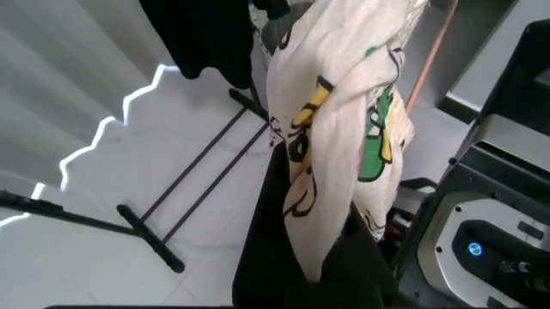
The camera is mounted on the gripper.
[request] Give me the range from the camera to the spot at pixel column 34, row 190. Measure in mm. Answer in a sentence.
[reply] Relative to the camera, the spot at pixel column 34, row 190 sits at a depth of 1289 millimetres.
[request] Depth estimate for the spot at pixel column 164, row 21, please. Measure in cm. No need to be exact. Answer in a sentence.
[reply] The distance between the lens and the spot at pixel column 164, row 21 is 75 centimetres.
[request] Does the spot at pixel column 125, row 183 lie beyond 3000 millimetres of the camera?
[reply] no
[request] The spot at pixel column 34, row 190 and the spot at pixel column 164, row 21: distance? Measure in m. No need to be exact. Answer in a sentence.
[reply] The Euclidean distance from the spot at pixel column 34, row 190 to the spot at pixel column 164, row 21 measures 1.11 metres.
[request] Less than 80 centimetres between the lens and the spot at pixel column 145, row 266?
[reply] no
